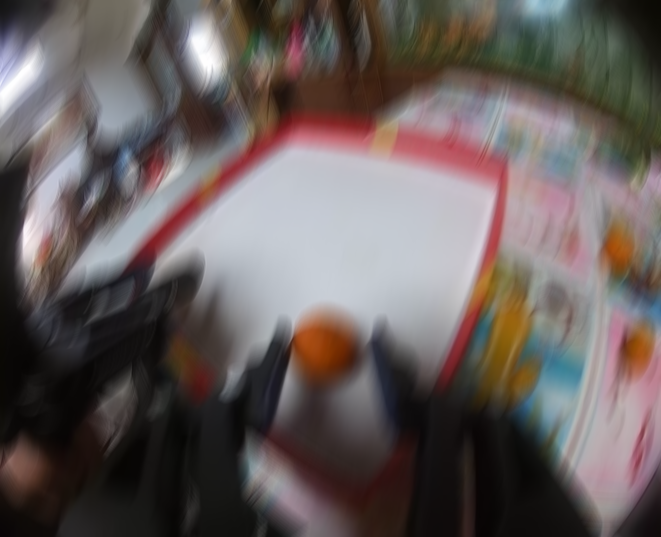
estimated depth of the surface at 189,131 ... 2976 millimetres
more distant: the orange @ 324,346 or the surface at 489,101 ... the surface at 489,101
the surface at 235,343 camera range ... 151 millimetres
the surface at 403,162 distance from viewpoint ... 230 millimetres
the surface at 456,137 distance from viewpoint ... 268 millimetres
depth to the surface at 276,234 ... 199 millimetres
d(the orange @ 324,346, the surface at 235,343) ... 74 millimetres
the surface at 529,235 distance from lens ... 157 millimetres
